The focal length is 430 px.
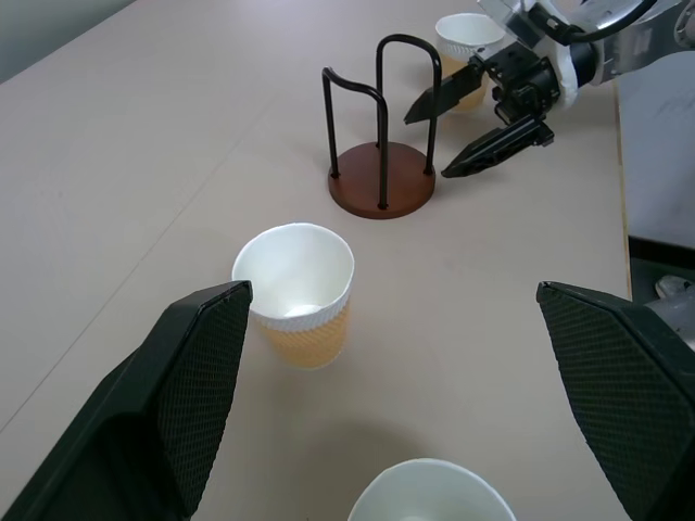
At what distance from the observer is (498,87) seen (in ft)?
1.16

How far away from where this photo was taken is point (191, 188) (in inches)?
16.98

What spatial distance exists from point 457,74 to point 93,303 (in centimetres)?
36.9

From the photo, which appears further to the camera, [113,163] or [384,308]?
[113,163]

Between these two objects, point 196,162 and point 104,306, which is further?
point 196,162

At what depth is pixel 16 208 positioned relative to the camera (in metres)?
0.43

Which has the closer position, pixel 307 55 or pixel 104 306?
pixel 104 306

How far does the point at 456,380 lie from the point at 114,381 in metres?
0.26

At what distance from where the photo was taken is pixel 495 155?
0.34 m

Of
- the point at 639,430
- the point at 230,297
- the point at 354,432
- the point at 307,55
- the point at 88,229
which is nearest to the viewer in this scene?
the point at 639,430

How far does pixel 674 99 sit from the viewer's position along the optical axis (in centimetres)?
78.9

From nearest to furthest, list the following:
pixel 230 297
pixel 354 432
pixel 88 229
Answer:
pixel 230 297, pixel 354 432, pixel 88 229

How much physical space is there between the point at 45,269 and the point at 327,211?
26.0 centimetres

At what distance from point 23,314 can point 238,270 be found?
22.8 centimetres

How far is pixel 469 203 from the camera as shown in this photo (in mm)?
390

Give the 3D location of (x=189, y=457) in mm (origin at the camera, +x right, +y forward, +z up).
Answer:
(-26, 69, -32)

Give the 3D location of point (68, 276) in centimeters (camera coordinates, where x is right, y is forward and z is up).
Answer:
(-24.7, 37.5, -1.2)

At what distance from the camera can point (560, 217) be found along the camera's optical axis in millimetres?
373

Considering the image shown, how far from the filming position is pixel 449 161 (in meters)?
0.42

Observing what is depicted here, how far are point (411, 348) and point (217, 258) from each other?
18.4 centimetres

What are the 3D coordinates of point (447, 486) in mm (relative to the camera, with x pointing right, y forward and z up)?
(43, 182, -96)

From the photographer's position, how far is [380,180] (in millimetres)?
368

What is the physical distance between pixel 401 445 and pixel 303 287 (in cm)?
12.3
